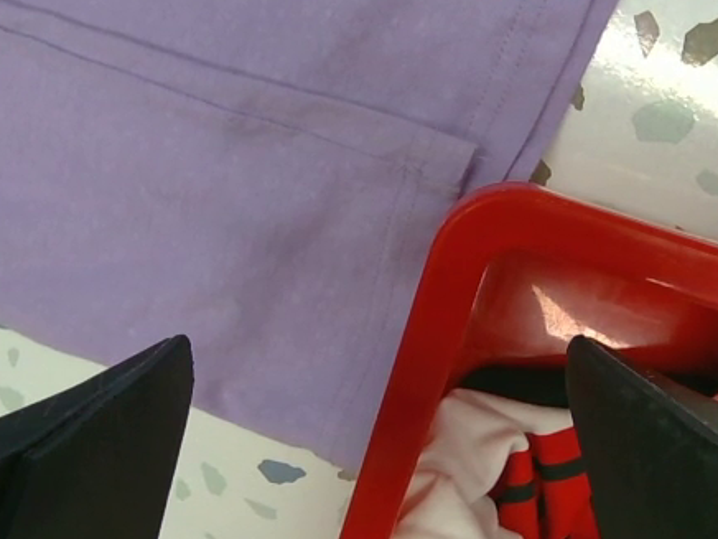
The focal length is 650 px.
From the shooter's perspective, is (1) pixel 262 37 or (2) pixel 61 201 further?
(2) pixel 61 201

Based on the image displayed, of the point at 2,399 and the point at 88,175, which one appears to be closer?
the point at 88,175

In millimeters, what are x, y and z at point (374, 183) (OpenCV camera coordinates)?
(6, -30, 227)

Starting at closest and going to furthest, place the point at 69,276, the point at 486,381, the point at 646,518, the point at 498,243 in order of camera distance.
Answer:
the point at 646,518 → the point at 498,243 → the point at 486,381 → the point at 69,276

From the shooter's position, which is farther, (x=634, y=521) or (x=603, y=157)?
(x=603, y=157)

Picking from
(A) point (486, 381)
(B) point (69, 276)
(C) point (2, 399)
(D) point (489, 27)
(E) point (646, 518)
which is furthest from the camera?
(C) point (2, 399)

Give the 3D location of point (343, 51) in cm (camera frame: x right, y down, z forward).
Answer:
(-0.5, -7.3, 21.9)

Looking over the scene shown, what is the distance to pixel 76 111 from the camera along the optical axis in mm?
241

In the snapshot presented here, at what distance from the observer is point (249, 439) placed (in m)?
0.27

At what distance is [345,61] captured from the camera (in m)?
0.22

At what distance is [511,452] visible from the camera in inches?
8.82

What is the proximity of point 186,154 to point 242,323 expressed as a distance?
6.7 centimetres

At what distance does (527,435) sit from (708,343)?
71 millimetres

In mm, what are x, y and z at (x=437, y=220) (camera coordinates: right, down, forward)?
(27, -17, 223)

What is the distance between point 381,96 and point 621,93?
7.9cm

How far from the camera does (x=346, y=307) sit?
243mm

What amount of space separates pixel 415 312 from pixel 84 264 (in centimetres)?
15.8

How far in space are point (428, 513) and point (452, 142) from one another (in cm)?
12.0

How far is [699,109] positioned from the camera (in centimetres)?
20.4

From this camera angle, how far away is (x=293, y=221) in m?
0.24

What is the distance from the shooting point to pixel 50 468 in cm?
8.7

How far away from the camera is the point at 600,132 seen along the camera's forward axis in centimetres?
21.2

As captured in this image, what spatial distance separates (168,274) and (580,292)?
15.4 centimetres
